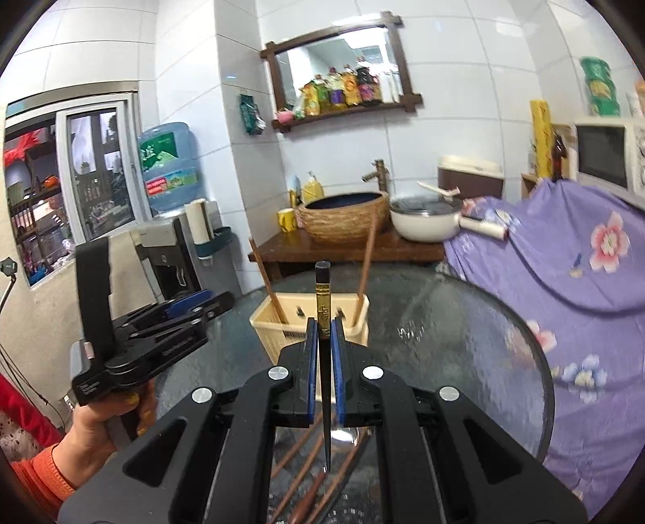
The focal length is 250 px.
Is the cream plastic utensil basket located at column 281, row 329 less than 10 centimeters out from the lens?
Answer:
no
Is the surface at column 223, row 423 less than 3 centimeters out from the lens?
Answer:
no
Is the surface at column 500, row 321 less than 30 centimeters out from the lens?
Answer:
no
